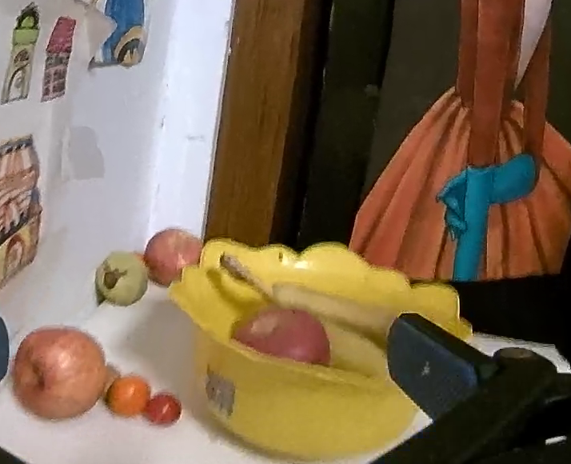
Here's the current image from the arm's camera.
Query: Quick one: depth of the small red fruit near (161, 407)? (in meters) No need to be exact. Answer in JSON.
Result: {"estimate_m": 0.40}
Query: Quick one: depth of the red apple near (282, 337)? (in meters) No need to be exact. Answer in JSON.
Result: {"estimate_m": 0.36}
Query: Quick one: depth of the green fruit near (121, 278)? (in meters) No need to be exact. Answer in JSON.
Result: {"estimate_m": 0.55}
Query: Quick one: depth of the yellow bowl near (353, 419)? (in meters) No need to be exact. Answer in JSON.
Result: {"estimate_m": 0.35}
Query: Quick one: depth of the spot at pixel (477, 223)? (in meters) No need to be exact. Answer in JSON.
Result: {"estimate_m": 1.08}
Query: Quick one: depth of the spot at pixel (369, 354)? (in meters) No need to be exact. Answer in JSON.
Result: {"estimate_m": 0.40}
